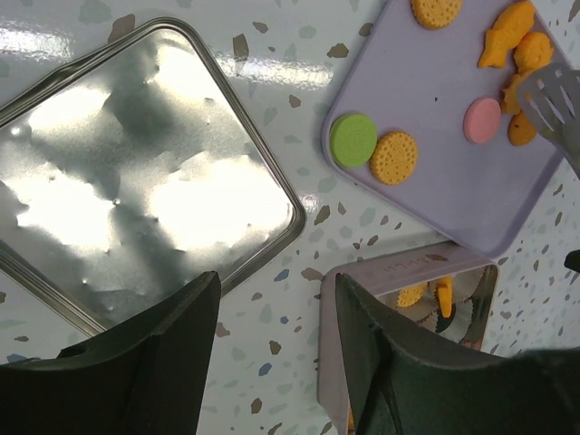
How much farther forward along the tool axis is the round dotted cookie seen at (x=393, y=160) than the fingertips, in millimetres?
165
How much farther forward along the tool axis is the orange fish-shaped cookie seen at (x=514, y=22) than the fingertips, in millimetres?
258
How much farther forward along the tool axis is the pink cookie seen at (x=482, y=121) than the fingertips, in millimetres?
222
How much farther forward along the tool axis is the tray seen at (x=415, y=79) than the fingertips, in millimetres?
215
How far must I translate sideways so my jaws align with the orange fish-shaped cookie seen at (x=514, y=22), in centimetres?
20.5 right
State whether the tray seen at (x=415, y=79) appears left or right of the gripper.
right
